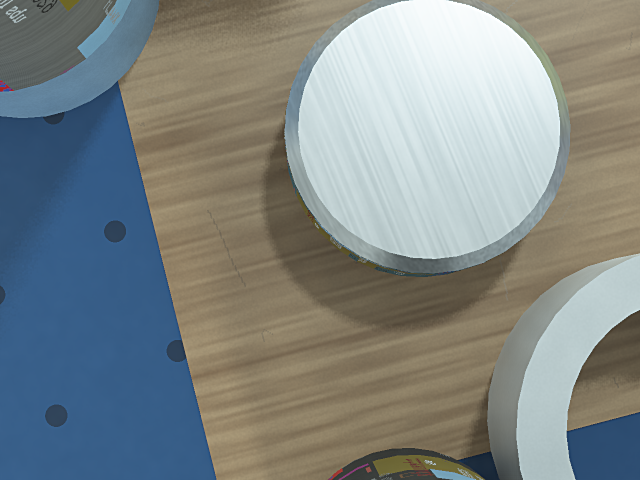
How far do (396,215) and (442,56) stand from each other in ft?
0.161

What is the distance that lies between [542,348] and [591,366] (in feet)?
0.181

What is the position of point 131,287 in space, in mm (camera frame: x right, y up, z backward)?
(-61, -15, -354)

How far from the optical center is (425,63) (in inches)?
12.79

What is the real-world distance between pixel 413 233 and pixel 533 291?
5.7 cm

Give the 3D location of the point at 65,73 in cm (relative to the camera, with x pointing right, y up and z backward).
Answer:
(-7.3, 4.8, -31.9)

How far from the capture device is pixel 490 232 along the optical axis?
0.322m

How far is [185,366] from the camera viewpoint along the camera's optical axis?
1.158 feet

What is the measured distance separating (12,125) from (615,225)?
0.198m

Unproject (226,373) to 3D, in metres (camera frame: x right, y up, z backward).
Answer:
(-0.030, -0.043, -0.352)

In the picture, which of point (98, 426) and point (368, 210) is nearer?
point (368, 210)

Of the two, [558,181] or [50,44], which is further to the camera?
[558,181]

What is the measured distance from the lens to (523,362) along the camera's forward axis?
31.3cm

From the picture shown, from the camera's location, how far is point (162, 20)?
0.360 m

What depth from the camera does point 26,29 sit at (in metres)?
0.272

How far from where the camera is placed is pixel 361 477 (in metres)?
0.306

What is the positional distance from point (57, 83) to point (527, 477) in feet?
0.576

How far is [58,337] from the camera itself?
0.353 meters

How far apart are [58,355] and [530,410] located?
0.150 meters

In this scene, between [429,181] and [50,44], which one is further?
[429,181]

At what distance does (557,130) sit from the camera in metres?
0.324

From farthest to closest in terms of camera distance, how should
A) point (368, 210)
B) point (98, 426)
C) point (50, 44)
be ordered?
point (98, 426) → point (368, 210) → point (50, 44)

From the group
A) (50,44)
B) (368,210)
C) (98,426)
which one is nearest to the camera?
(50,44)
